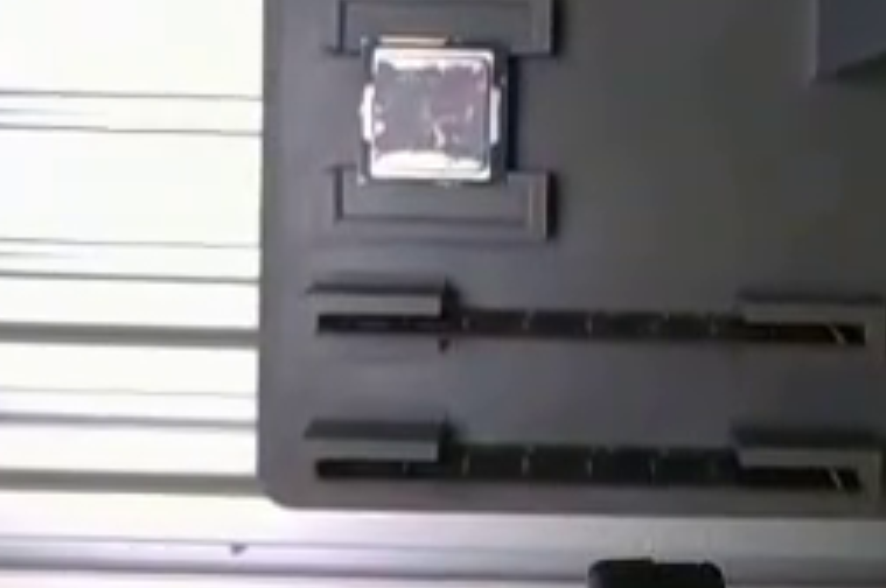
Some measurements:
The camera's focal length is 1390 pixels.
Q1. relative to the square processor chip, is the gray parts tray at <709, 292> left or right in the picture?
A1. Right

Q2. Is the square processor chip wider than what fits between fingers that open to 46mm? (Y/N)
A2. N

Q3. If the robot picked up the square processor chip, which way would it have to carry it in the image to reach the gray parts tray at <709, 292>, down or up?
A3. Down

